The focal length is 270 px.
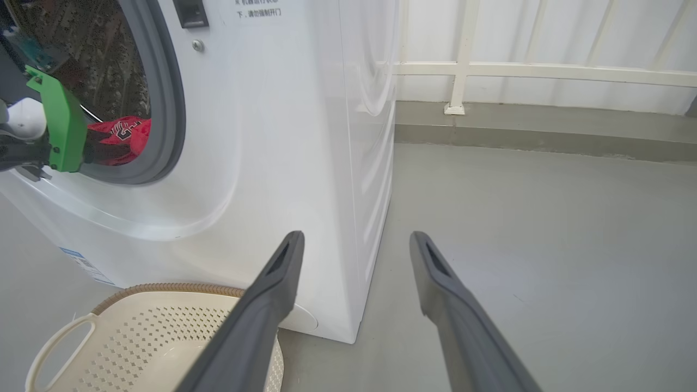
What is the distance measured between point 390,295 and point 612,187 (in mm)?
761

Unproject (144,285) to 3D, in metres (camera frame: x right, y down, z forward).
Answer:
(-0.322, 0.108, 0.414)

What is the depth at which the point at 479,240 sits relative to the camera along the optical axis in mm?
638

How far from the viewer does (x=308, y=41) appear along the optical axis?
0.16 meters

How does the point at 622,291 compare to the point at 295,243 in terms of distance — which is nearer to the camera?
the point at 295,243

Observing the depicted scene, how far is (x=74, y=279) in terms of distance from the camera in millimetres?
630

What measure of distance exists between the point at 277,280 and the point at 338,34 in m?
0.19

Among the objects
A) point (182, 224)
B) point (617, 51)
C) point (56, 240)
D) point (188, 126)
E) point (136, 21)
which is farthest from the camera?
point (617, 51)

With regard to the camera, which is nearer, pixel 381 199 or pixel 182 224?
pixel 182 224

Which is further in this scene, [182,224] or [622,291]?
[622,291]

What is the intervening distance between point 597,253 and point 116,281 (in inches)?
40.91

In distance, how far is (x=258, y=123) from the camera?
21.0cm

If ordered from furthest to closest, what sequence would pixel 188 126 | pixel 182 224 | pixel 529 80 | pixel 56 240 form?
1. pixel 529 80
2. pixel 56 240
3. pixel 182 224
4. pixel 188 126

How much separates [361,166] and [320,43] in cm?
16.3

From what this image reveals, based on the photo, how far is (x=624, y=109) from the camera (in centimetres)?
98.3

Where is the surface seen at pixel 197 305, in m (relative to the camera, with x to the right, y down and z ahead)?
(-0.242, 0.142, 0.427)

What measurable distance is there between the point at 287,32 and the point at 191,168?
19.4cm

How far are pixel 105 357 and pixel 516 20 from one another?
1389 mm

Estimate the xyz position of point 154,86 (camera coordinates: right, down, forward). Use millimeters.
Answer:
(-169, -114, 228)

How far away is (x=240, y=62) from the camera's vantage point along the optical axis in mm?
182

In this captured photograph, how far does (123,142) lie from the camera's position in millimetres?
343

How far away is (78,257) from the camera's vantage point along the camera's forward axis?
508 mm

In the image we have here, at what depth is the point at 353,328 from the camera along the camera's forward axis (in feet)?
1.36
